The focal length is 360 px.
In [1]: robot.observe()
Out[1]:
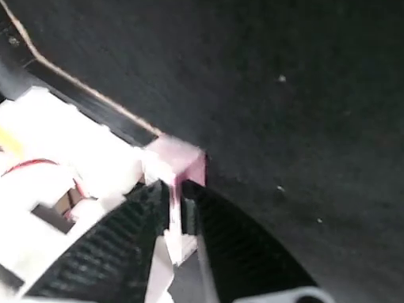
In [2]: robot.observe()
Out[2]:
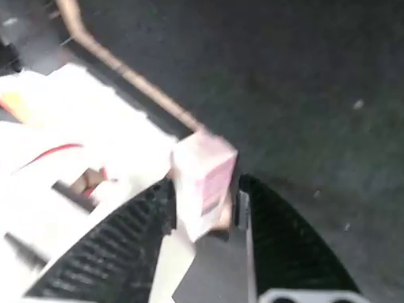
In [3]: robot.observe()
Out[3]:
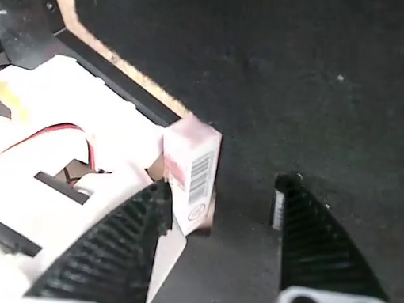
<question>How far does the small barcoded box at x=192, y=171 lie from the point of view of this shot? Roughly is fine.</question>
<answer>0.14 m</answer>
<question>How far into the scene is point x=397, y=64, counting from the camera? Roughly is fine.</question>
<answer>0.09 m</answer>
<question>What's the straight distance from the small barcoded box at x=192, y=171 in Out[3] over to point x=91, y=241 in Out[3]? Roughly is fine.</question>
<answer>0.05 m</answer>
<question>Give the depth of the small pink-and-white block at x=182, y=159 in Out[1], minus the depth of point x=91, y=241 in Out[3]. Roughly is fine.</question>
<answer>0.02 m</answer>
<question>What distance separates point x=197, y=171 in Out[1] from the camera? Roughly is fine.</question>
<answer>0.12 m</answer>
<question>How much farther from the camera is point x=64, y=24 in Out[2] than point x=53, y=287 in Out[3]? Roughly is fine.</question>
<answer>0.05 m</answer>
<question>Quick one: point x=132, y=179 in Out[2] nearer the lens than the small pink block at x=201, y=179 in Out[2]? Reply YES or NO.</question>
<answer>NO</answer>
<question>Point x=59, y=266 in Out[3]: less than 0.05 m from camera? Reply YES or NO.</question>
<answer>NO</answer>
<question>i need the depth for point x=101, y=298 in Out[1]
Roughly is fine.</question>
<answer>0.08 m</answer>
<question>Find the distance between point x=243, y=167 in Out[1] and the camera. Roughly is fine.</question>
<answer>0.11 m</answer>
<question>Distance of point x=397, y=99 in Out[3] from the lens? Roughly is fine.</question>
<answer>0.10 m</answer>
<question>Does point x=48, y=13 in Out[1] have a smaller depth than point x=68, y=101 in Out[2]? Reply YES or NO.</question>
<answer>YES</answer>
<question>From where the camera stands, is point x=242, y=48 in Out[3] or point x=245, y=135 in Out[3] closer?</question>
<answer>point x=242, y=48 in Out[3]</answer>
